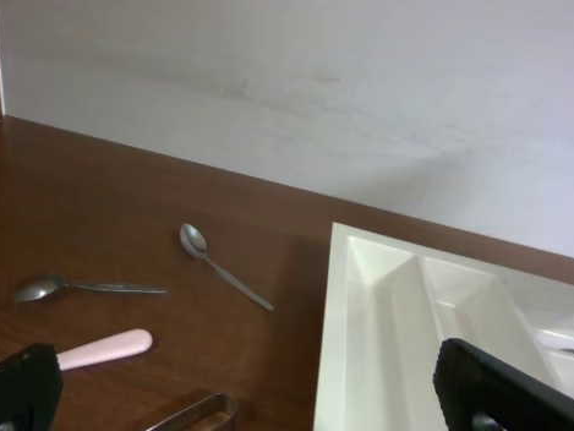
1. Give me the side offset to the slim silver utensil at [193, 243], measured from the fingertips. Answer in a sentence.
The lateral offset of the slim silver utensil at [193, 243] from the gripper fingertips is 6 centimeters left.
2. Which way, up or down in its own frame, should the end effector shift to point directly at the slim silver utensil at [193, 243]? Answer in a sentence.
In the gripper's own frame, pointing straight at the slim silver utensil at [193, 243] requires the gripper to move down.
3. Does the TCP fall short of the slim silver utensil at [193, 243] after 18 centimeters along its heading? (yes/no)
Yes
